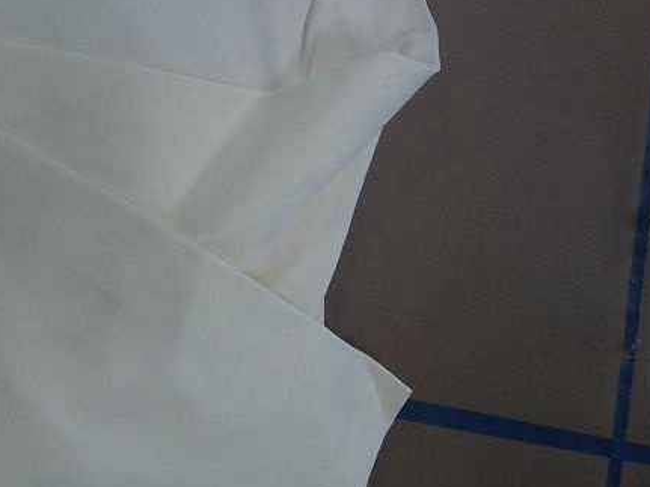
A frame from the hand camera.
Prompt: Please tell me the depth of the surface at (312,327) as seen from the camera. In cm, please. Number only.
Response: 30

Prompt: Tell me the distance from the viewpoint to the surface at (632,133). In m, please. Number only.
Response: 0.41

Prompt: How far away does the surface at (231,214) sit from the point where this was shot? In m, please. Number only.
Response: 0.29

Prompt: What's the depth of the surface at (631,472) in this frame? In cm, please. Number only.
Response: 38

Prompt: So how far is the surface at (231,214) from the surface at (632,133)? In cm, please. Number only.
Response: 25

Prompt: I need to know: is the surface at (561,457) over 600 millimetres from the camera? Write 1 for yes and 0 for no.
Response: 0

